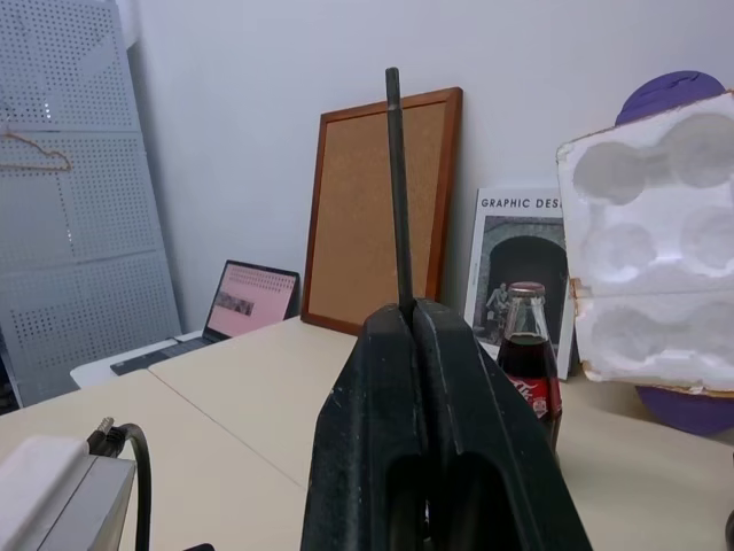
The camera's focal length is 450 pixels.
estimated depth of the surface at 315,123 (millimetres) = 889
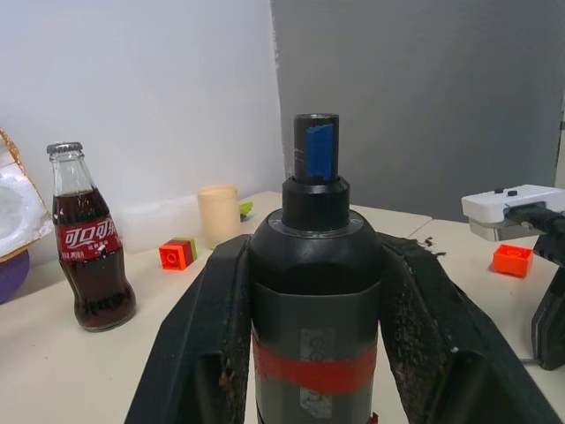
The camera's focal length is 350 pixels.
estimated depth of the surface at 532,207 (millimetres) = 226
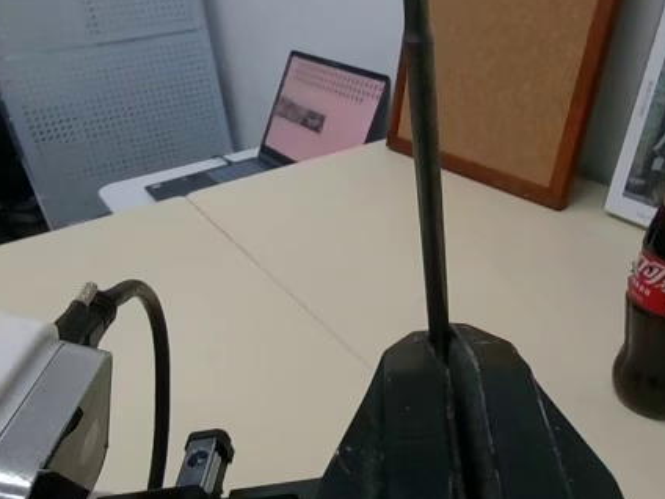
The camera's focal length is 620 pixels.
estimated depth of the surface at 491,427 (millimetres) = 65
